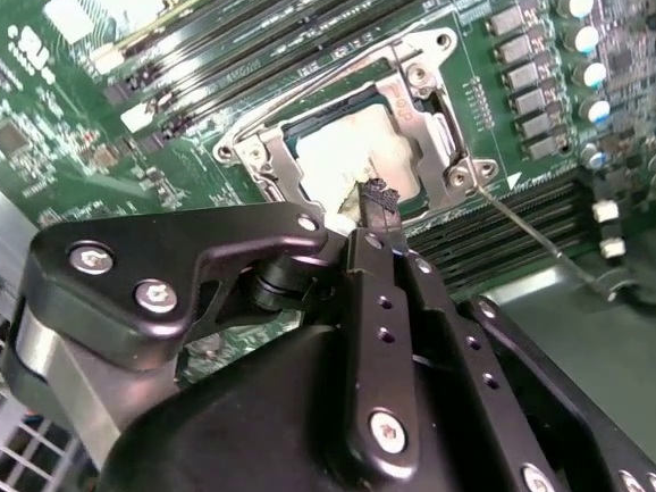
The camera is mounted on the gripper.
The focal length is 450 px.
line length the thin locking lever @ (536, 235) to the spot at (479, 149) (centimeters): 5.0
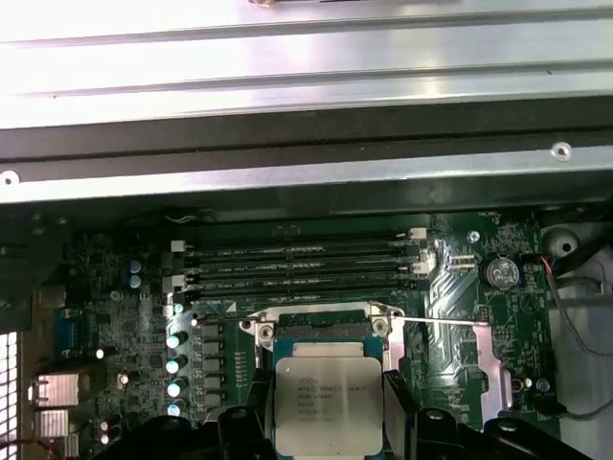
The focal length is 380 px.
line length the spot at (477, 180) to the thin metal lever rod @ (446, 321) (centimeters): 15.8
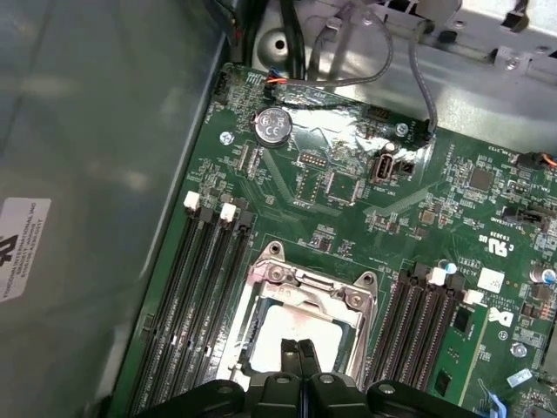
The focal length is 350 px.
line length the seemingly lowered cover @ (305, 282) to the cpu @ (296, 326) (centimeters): 2.4
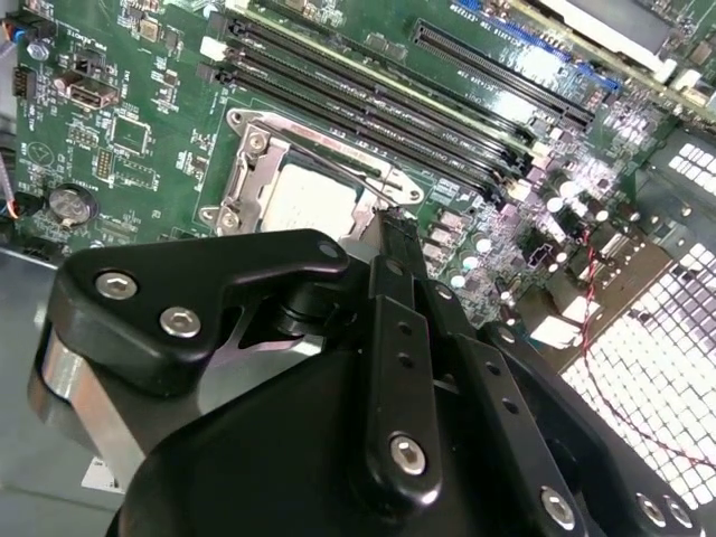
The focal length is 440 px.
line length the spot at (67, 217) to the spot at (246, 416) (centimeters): 21.9
